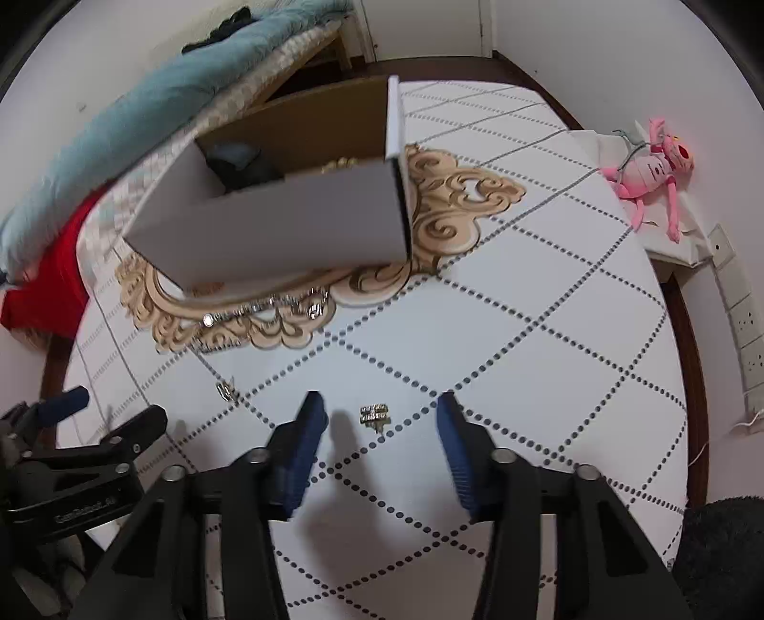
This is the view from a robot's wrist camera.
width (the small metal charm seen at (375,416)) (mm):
14
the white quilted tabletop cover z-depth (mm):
137
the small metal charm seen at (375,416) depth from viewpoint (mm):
134
